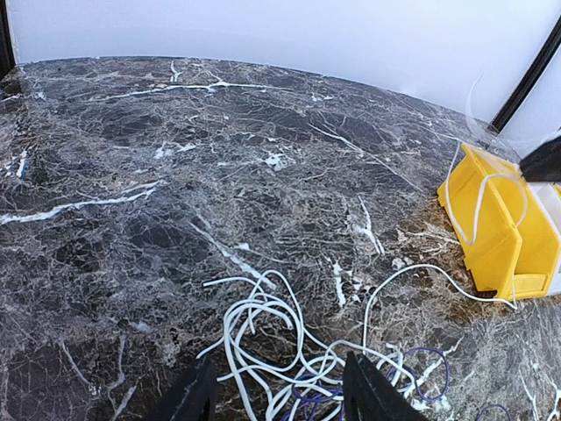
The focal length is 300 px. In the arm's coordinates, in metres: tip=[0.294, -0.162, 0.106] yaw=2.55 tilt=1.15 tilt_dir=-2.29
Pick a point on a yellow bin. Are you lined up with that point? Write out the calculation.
Yellow bin: at (507, 254)
Going straight down, the gripper lands at: (236, 396)
Error right in the image ≈ 0.237 m
Error up in the image ≈ 0.096 m
Image right, in the arm's axes = (cos(yaw), sin(yaw)) = (cos(2.55), sin(2.55)) = (-0.830, 0.558)
Image up, in the arm's axes = (-sin(yaw), cos(yaw)) = (-0.558, -0.830)
Move = error right × image right + error up × image up = 0.237 × (-0.830, 0.558) + 0.096 × (-0.558, -0.830) = (-0.250, 0.053) m
Target = tip + move = (0.294, -0.162) + (-0.250, 0.053) = (0.044, -0.109) m
Length of the move = √((-0.250)² + 0.053²) = 0.256 m
Lined up (within 0.02 m)? 0.256 ≥ 0.02, so no
